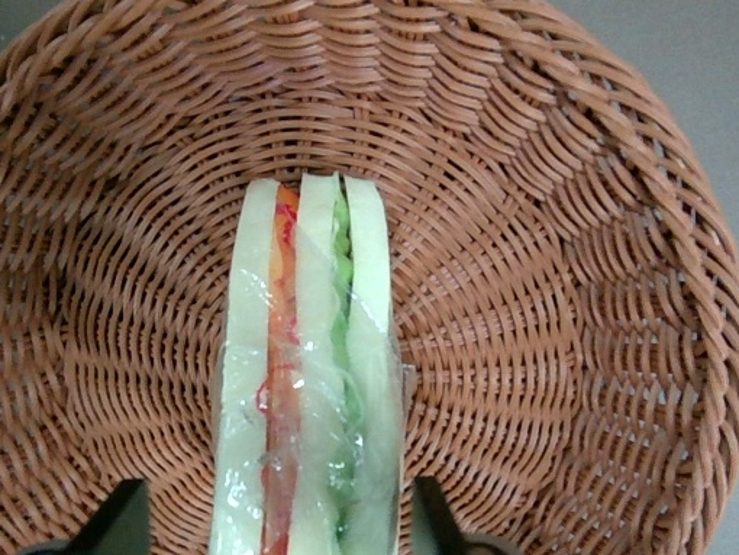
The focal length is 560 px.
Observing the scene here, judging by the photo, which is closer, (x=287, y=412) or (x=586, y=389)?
(x=287, y=412)

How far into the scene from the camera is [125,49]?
0.599ft

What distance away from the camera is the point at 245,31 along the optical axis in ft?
0.612

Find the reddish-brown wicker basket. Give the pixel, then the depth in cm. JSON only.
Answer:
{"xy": [580, 290], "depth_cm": 22.1}

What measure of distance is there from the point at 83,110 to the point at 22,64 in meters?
0.024

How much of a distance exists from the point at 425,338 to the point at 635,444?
86 mm

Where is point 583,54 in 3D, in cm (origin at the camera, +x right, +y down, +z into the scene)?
(6.2, -6.4, 16.8)

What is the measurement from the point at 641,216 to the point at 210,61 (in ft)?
0.496

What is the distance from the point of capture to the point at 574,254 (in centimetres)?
21.5

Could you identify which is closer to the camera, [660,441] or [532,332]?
[660,441]

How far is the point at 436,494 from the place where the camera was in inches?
5.51

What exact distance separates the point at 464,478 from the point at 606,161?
13.6 centimetres

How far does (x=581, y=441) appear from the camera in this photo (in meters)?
0.226

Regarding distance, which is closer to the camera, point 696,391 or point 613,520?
point 696,391

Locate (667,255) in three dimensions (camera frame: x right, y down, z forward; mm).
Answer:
(93, -7, 178)

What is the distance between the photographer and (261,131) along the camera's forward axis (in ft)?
0.706

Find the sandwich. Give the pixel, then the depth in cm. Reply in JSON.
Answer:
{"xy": [303, 435], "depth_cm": 14.2}

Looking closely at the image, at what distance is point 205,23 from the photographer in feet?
0.595

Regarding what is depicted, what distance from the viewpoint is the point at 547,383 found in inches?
8.87
